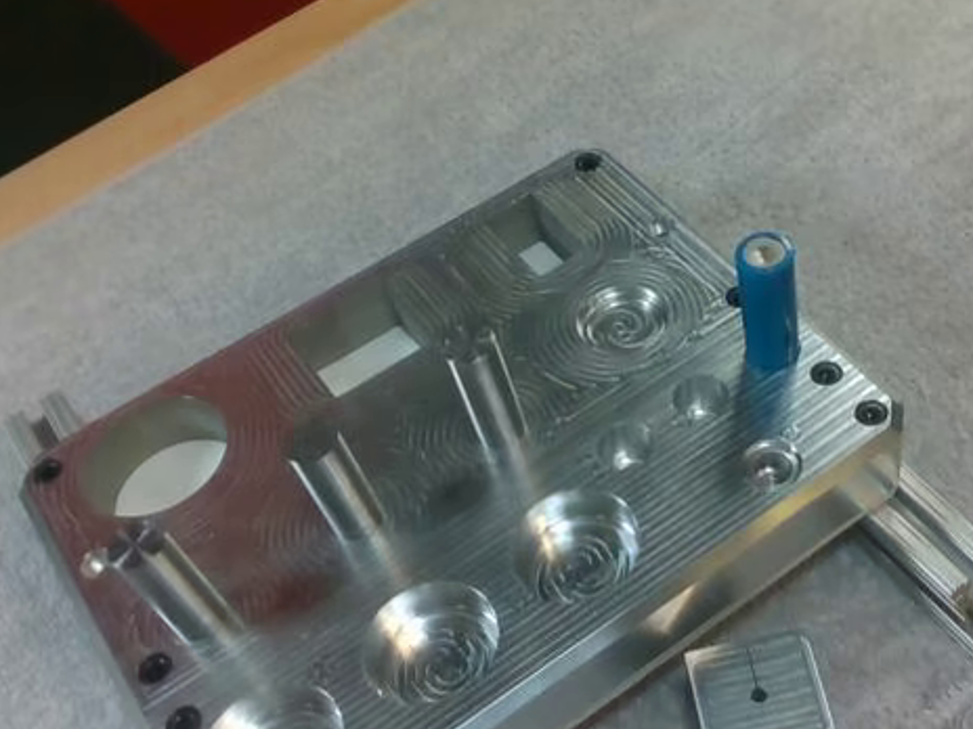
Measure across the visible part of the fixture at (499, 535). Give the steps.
True size ~ 24.4 cm
Endpoints: (137, 705), (857, 369)
Size in pixels = sqrt((857 - 137)**2 + (705 - 369)**2) = 795 px
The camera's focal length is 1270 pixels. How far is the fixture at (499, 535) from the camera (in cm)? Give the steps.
Depth = focal length * true size / size in pixels = 1270 * 24.4 / 795 = 39.0 cm
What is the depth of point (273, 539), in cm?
40.4
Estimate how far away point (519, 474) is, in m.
0.409
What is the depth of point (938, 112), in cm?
57.3
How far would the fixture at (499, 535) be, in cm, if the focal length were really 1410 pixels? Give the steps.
Depth = focal length * true size / size in pixels = 1410 * 24.4 / 795 = 43.3 cm
